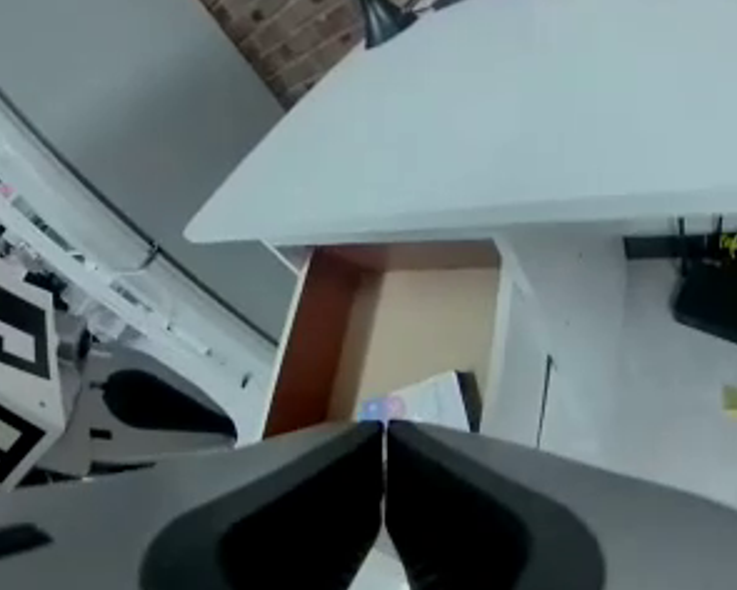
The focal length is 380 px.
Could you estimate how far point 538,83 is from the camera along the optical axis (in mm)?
194

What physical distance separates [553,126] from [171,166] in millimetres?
780

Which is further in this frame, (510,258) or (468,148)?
(510,258)

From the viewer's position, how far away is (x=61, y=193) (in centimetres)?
58.4

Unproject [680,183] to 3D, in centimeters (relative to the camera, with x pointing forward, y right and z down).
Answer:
(10.4, 10.9, -3.6)

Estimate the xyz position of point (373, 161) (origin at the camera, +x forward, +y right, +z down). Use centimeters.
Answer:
(25.0, 0.3, -9.2)

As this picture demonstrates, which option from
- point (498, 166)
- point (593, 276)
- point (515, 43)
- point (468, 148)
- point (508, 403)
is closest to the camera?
point (498, 166)

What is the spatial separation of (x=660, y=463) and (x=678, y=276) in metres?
0.43

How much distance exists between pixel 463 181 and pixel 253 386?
4.424 feet

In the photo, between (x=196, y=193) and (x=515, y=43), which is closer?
(x=515, y=43)

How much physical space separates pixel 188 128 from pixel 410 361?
2.252 feet

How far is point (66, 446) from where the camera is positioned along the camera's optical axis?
165mm

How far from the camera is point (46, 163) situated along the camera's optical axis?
0.54 metres

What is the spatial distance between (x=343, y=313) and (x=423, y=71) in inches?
13.67

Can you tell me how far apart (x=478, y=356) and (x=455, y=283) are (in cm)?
9.7

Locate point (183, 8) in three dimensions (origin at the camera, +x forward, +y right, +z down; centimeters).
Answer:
(68.9, -44.4, -64.8)

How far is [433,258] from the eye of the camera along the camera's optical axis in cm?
46.2

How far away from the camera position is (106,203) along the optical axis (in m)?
0.64

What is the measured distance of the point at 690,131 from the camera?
4.43 inches

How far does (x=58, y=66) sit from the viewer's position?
52.5 cm

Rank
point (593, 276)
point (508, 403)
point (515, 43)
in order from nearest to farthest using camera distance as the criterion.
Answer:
1. point (515, 43)
2. point (508, 403)
3. point (593, 276)

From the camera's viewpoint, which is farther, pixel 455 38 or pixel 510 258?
pixel 455 38

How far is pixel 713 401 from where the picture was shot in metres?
0.58
